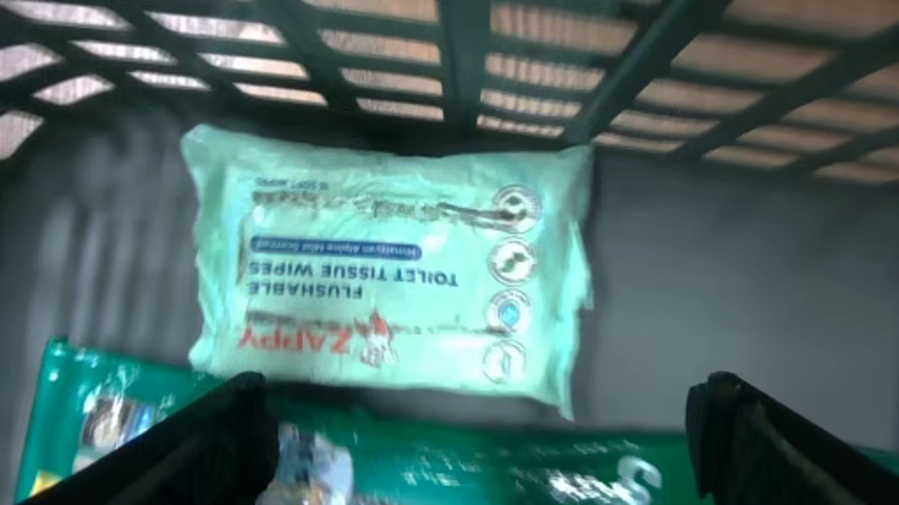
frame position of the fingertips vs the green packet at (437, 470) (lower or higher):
higher
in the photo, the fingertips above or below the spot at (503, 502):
above
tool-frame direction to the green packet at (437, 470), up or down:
down
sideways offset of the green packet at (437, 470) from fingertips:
1.6 cm left
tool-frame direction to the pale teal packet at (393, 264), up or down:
down
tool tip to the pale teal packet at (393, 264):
8.3 cm
